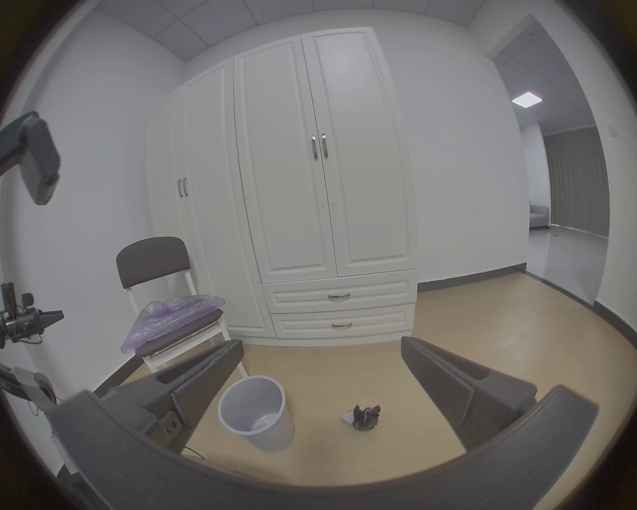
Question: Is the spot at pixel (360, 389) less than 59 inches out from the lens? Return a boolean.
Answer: true

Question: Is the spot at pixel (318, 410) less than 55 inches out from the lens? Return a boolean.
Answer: true

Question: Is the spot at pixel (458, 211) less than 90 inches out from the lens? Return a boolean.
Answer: true

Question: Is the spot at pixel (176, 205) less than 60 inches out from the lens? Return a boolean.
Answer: true

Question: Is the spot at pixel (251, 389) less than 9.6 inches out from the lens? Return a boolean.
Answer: false

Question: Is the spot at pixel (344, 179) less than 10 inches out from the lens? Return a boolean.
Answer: false

